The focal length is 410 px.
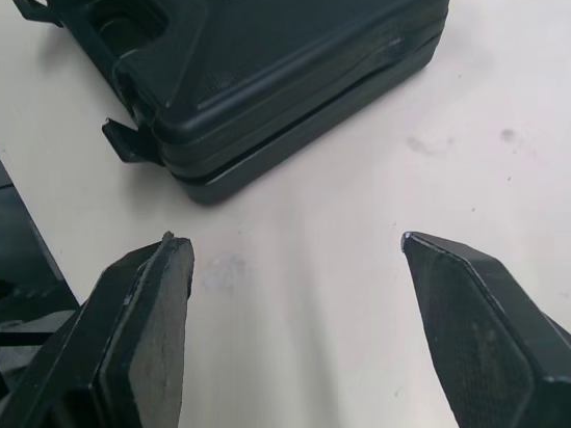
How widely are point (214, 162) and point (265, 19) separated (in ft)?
0.240

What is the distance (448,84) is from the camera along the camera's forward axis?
9.21 inches

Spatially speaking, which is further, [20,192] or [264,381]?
[20,192]

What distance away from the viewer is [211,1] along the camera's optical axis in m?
0.201

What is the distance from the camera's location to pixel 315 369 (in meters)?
0.173

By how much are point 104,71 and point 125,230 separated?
0.084 metres

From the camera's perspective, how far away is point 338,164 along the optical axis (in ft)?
0.715

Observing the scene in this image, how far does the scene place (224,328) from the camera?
185 mm

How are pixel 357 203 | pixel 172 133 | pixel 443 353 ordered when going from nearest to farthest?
1. pixel 443 353
2. pixel 172 133
3. pixel 357 203

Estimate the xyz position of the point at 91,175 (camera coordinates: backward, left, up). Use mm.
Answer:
(-233, 113, 23)

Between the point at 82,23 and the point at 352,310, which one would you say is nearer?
the point at 352,310

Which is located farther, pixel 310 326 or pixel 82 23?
pixel 82 23

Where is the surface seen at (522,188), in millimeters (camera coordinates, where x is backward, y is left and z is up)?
(-201, -115, 12)

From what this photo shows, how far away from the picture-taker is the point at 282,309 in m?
0.187

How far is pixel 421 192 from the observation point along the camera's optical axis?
206 mm

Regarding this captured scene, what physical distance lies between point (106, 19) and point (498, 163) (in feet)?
0.817

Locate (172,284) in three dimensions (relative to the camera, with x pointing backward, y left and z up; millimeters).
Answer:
(-79, 22, -14)

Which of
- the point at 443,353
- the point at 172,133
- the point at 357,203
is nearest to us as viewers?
the point at 443,353

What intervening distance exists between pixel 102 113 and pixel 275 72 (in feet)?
0.439

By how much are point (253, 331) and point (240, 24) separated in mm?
143

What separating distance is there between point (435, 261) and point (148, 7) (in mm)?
216

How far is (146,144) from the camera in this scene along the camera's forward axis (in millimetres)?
194

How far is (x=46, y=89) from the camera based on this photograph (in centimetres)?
27.1
